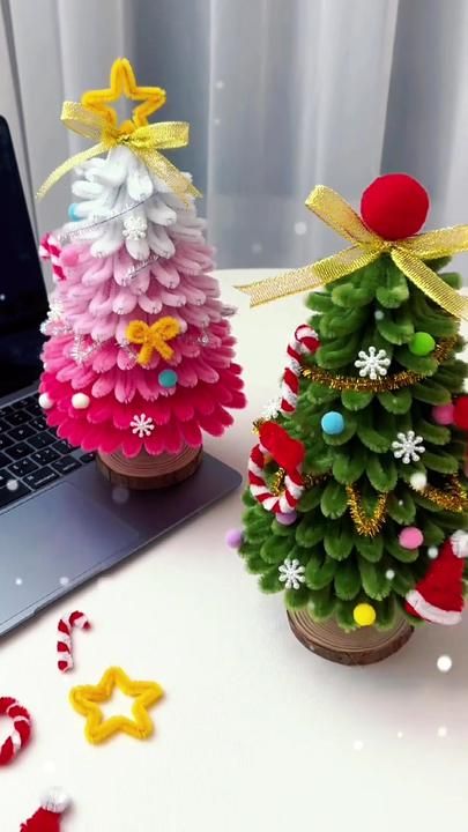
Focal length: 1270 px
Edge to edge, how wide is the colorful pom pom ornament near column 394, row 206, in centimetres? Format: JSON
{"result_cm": 3.2}
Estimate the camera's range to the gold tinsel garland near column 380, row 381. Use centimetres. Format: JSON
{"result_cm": 59.6}
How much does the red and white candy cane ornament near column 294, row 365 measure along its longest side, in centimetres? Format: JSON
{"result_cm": 4.5}
